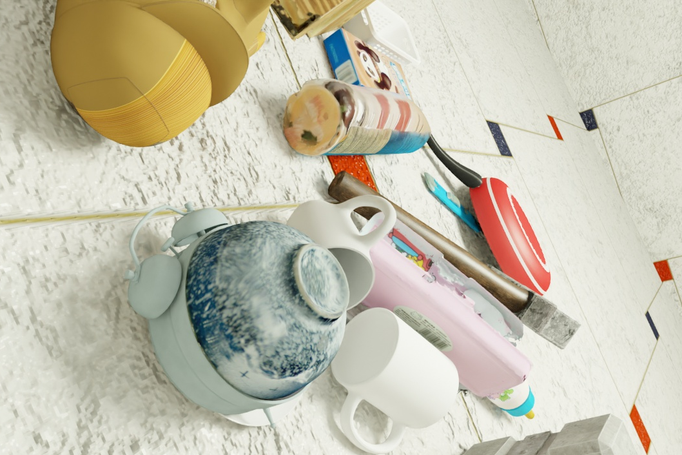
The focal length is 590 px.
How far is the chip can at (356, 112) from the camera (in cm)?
67.3
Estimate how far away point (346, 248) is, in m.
0.466
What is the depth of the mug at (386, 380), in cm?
51.3
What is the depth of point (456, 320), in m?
0.537
